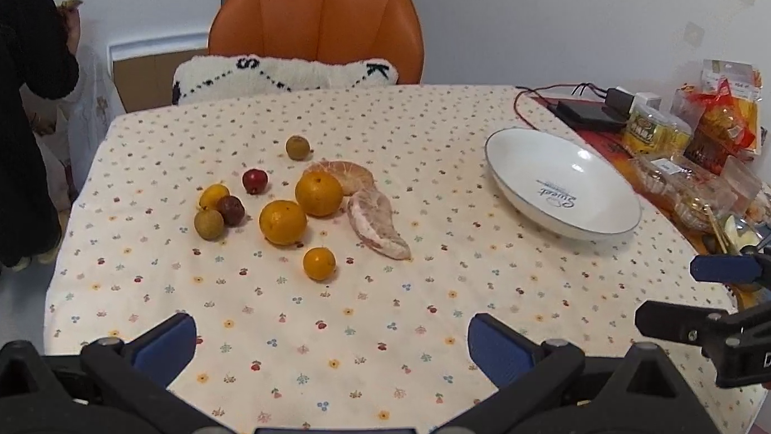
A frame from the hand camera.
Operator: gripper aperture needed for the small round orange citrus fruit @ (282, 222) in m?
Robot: ~0.039 meters
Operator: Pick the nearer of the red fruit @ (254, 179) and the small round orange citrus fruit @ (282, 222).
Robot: the small round orange citrus fruit
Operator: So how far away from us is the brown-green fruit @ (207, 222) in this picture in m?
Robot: ~0.339 meters
